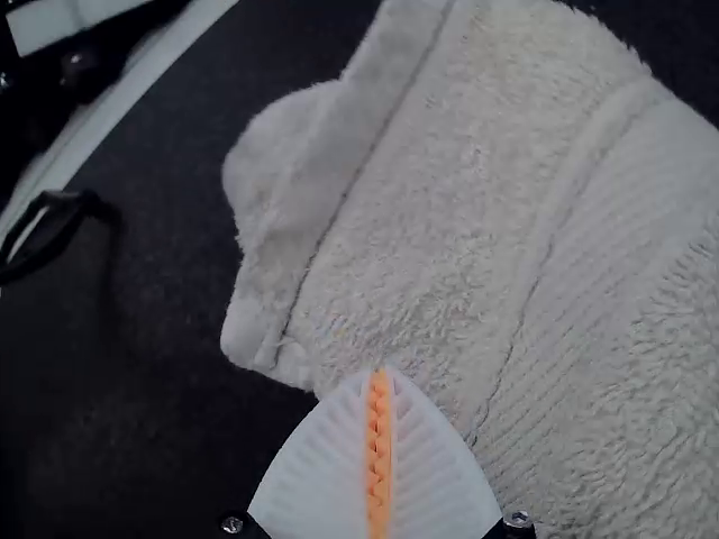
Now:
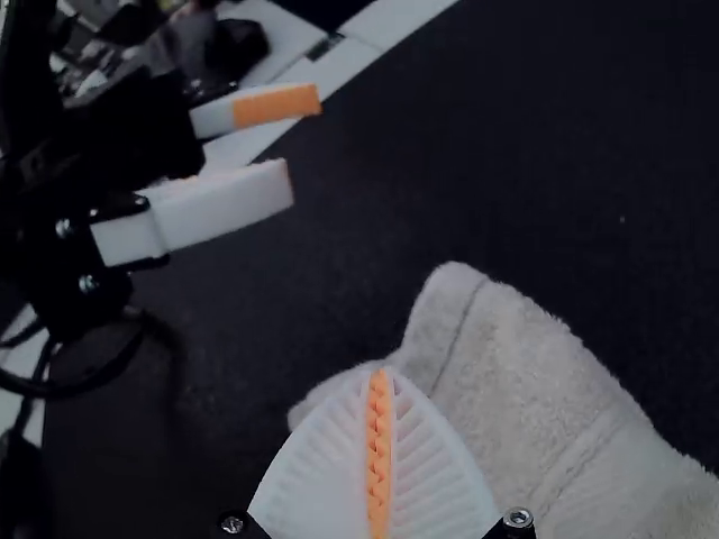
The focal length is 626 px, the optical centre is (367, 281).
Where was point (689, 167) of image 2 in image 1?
out of view
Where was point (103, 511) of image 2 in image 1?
[42, 409]
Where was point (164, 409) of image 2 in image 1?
[102, 282]
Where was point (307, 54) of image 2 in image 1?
out of view
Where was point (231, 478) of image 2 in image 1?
[164, 337]
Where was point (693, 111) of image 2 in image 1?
out of view
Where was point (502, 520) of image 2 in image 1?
on the gripper
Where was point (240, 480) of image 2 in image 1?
[173, 336]
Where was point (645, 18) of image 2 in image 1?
out of view
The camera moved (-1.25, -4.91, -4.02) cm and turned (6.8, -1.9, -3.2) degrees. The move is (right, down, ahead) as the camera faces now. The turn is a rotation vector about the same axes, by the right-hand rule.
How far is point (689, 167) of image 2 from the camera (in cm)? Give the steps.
In image 1: out of view, so can't triangulate
Depth by eye ≈ 23.3 cm
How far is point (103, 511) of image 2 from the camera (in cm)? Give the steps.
In image 1: (42, 409)
Lens distortion: too large to triangulate
Depth by eye ≈ 34.3 cm
